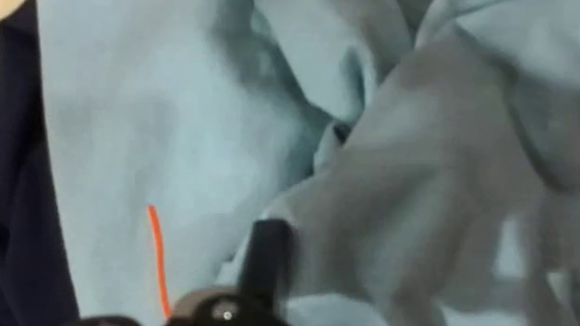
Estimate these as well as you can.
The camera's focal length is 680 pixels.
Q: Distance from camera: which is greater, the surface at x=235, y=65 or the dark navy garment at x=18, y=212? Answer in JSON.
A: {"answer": "dark navy garment at x=18, y=212"}
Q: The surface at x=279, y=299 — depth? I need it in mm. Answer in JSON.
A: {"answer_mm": 131}
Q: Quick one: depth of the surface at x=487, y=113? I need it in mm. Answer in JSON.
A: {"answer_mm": 167}
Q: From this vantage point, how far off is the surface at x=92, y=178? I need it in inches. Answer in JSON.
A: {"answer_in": 8.1}
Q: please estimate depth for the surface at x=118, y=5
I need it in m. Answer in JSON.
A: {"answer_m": 0.206}
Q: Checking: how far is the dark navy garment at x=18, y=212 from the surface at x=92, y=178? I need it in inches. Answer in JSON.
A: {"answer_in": 2.1}
